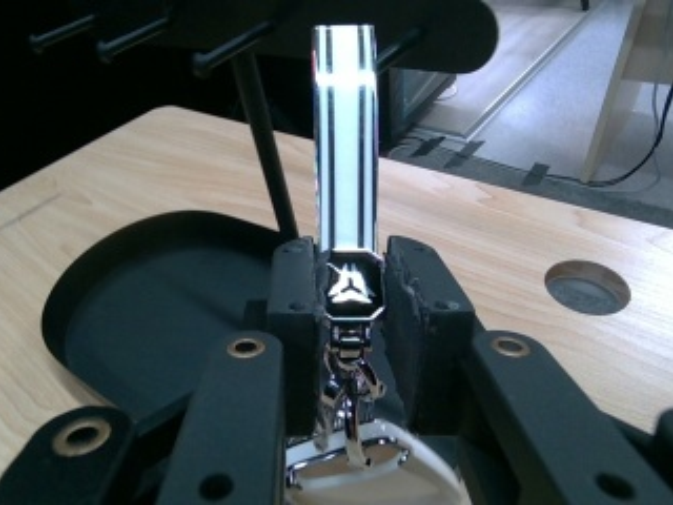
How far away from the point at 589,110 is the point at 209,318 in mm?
1885

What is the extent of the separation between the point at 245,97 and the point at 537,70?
2213 millimetres

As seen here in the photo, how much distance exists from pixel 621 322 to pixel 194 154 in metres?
0.42

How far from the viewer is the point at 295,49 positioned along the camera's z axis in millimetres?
187

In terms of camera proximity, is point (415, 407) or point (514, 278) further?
point (514, 278)

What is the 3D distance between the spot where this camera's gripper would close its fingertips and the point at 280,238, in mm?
220

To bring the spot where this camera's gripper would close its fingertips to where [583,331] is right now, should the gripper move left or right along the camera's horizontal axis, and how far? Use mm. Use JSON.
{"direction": "right", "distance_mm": 145}

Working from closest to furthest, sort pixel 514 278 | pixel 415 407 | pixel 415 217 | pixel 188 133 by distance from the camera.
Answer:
1. pixel 415 407
2. pixel 514 278
3. pixel 415 217
4. pixel 188 133

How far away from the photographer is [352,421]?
0.316ft

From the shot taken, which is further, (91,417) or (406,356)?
(406,356)

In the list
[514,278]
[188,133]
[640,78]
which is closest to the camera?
[514,278]

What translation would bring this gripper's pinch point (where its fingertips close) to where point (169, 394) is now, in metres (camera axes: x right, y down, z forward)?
(-0.105, 0.080, 0.161)

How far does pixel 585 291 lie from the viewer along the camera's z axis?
1.006 feet

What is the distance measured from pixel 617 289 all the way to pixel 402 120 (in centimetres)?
157.8

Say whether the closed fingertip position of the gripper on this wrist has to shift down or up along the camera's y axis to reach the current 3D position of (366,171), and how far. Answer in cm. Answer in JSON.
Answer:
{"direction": "up", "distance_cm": 2.4}

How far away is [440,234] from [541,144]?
1.46 metres

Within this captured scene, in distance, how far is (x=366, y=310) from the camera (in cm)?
9.4

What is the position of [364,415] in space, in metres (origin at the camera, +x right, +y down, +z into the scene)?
(0.006, 0.034, 0.097)

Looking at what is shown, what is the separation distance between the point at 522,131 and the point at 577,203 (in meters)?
0.45

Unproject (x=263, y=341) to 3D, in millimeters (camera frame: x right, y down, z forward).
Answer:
(-11, 14, 71)

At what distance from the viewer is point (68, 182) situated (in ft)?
1.59

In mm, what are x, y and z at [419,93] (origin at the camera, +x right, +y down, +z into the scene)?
(328, -631, 1830)

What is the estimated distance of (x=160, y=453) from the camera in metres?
0.07

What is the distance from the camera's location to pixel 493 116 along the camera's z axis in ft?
5.93

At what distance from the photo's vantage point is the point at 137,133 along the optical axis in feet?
1.83

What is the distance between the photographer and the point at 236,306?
0.32m

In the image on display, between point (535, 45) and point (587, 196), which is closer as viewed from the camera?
point (587, 196)
